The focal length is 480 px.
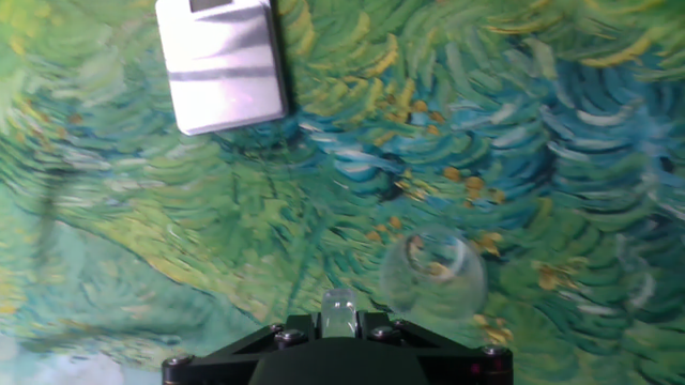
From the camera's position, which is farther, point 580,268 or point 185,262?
point 185,262

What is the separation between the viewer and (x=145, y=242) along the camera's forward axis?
0.485 m

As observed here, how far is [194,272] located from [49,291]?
0.165 meters

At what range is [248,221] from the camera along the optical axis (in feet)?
1.524

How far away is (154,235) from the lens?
48.2 cm

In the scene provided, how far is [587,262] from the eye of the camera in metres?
0.418

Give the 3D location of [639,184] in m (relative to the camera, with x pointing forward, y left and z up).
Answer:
(0.404, -0.244, 0.003)

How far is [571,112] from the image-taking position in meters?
0.407

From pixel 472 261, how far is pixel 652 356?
171 millimetres

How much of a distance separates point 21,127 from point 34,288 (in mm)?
168

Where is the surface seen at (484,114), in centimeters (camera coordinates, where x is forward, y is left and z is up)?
(41.8, -12.0, 6.3)

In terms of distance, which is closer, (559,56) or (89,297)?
(559,56)

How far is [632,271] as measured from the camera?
0.413 m

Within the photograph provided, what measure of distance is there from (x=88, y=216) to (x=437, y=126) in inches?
14.06

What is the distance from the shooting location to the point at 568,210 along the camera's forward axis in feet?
1.364

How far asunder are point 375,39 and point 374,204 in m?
0.147

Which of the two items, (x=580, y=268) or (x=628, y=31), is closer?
(x=628, y=31)

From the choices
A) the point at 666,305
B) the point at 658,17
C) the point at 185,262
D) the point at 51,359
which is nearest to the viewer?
the point at 658,17

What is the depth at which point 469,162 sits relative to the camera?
42.5cm

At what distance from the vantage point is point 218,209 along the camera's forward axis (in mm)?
468

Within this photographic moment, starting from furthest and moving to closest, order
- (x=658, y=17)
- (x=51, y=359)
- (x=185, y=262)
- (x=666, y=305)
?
(x=51, y=359)
(x=185, y=262)
(x=666, y=305)
(x=658, y=17)

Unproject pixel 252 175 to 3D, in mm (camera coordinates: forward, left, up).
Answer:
(458, 89, 11)

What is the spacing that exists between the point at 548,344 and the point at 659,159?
18.3 centimetres
